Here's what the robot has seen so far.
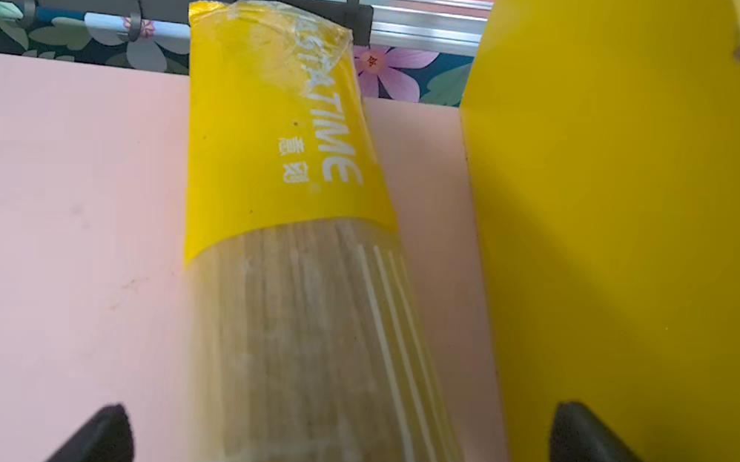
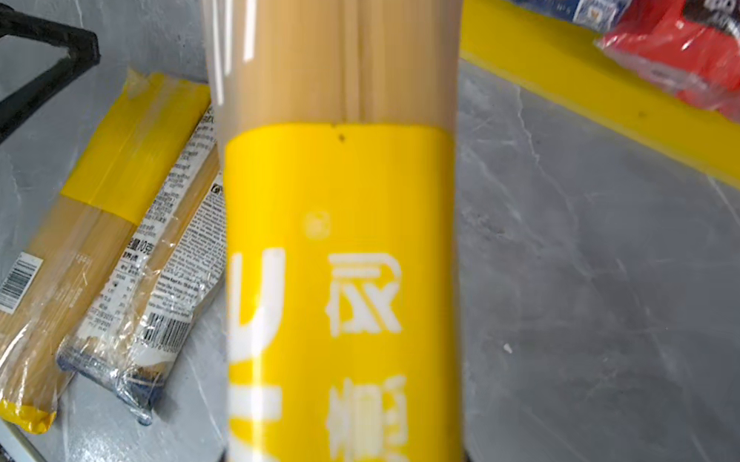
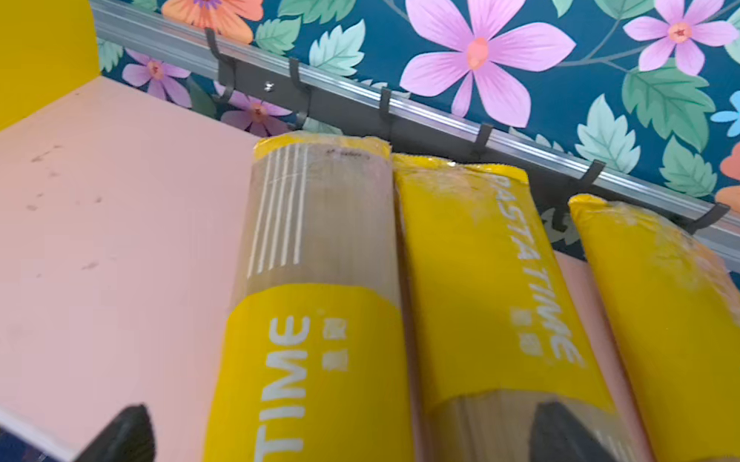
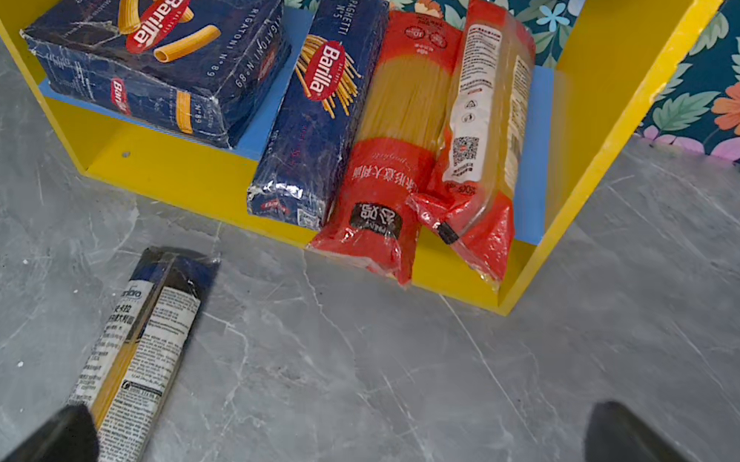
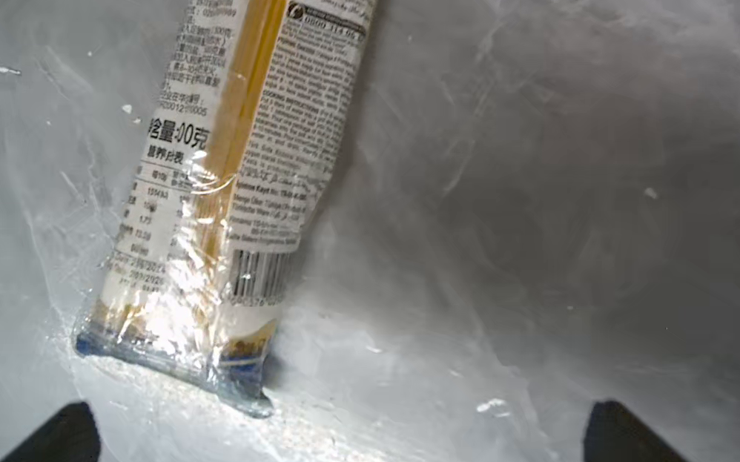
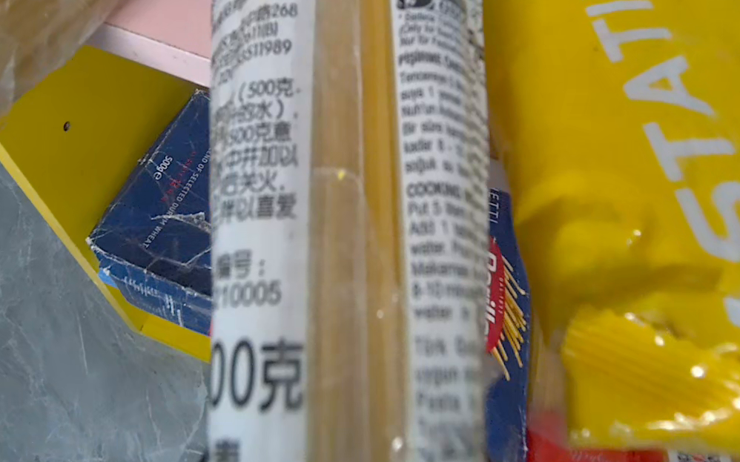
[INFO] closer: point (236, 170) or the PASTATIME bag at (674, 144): Point (236, 170).
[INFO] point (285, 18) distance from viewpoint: 8.2cm.
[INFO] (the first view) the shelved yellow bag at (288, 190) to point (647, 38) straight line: 11.3cm.
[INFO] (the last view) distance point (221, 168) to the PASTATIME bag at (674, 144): 8.5cm.
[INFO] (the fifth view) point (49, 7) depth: 21.1cm.
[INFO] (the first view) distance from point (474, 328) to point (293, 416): 8.1cm.
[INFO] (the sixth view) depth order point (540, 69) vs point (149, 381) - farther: Point (149, 381).
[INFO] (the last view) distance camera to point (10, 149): 24.3cm.
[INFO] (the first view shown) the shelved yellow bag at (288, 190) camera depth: 17.3cm.
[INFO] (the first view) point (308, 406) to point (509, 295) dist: 7.8cm.
